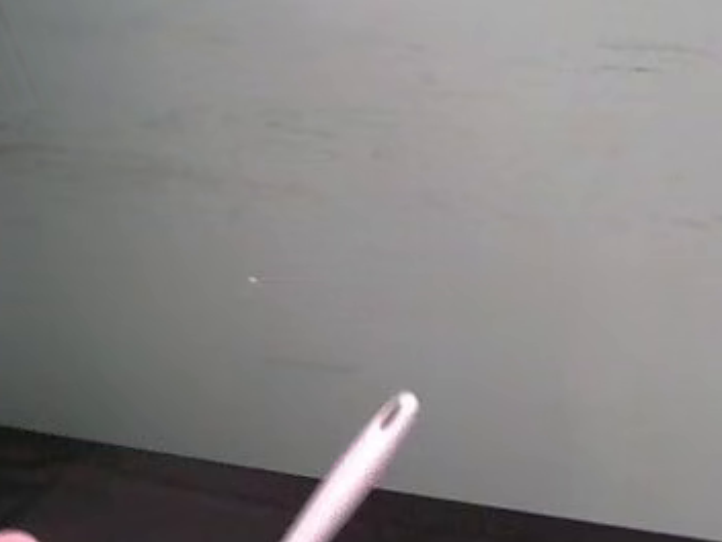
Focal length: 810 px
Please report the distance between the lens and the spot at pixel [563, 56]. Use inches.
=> 28.2 inches
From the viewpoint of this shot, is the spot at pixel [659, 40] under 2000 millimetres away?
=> Yes
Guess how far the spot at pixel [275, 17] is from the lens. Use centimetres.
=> 77.8 centimetres
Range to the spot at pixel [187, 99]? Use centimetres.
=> 82.4 centimetres
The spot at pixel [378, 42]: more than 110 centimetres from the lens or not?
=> No
